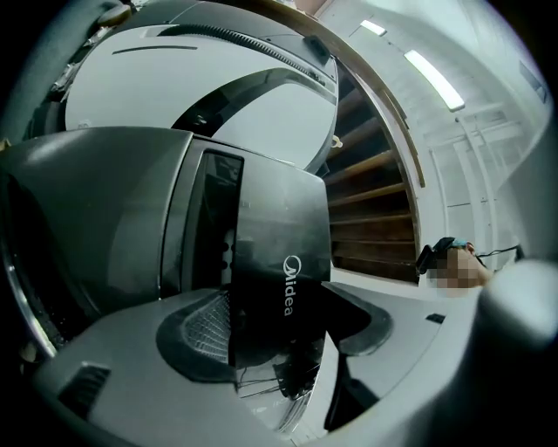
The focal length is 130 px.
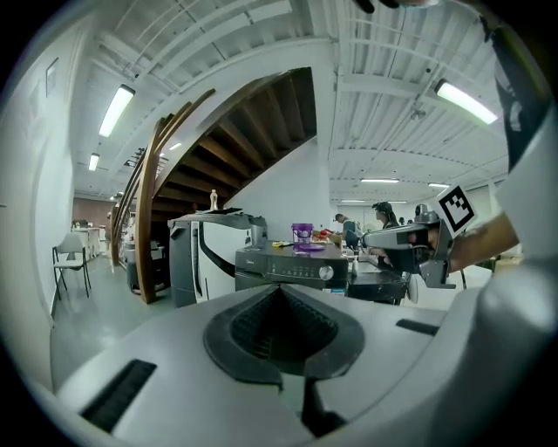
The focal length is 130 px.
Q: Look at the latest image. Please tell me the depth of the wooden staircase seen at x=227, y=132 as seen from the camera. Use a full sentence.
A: Along the camera's viewing axis, the wooden staircase seen at x=227, y=132 is 1147mm out.
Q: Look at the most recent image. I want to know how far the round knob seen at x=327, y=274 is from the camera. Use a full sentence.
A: Judging by eye, the round knob seen at x=327, y=274 is 549mm from the camera.
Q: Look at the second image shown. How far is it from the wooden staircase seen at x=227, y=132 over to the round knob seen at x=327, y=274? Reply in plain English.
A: Straight-line distance, the wooden staircase seen at x=227, y=132 to the round knob seen at x=327, y=274: 1483mm.
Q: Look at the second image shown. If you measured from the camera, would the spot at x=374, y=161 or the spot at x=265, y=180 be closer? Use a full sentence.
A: In the comparison between the spot at x=374, y=161 and the spot at x=265, y=180, the closer to the camera is the spot at x=265, y=180.
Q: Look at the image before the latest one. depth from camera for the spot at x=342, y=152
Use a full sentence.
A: The spot at x=342, y=152 sits 1199mm from the camera.
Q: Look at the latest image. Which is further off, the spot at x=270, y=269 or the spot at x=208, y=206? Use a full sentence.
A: Of the spot at x=270, y=269 and the spot at x=208, y=206, the one with the larger depth is the spot at x=208, y=206.
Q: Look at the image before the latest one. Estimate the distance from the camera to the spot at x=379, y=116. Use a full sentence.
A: The spot at x=379, y=116 is at a depth of 685mm.
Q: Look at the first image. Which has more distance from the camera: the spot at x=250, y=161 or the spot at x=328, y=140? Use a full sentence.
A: Comparing how far the spot at x=328, y=140 and the spot at x=250, y=161 are from the camera, the farther is the spot at x=328, y=140.
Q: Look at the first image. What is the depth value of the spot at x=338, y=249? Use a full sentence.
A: The camera is separated from the spot at x=338, y=249 by 1860mm.
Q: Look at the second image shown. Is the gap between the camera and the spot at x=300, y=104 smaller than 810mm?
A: no
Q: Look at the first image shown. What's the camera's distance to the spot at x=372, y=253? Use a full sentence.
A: In camera coordinates, the spot at x=372, y=253 has a depth of 1365mm.
